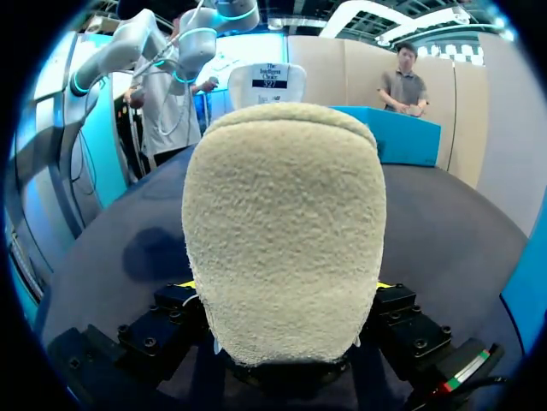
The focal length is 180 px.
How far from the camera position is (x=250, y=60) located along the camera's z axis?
51.99 inches

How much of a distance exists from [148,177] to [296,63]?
1897 mm

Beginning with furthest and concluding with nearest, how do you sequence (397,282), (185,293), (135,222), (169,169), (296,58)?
(296,58) → (169,169) → (135,222) → (397,282) → (185,293)

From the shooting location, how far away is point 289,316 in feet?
0.166

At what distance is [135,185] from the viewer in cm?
37.7

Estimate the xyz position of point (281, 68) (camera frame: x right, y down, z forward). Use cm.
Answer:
(-0.4, -12.9, 12.7)

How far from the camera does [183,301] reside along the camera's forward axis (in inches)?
2.39

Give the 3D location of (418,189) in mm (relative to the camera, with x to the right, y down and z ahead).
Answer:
(258, -40, 280)

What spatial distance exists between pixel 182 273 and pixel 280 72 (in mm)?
208

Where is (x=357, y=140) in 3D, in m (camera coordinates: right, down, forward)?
(0.022, -0.022, 0.050)

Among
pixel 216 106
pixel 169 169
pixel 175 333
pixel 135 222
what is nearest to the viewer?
pixel 175 333

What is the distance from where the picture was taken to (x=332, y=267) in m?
0.052

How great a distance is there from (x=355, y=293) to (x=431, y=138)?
57.8 centimetres

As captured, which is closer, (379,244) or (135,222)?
(379,244)

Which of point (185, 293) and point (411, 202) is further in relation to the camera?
point (411, 202)

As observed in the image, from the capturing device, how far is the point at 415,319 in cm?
5.0

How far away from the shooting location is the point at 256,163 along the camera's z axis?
48 mm

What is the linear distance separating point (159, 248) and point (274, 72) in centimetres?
22.5

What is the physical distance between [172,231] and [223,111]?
201.5 centimetres

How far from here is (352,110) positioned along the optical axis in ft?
1.356

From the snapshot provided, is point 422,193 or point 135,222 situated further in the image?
point 422,193

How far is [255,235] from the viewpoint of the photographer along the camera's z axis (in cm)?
5.0
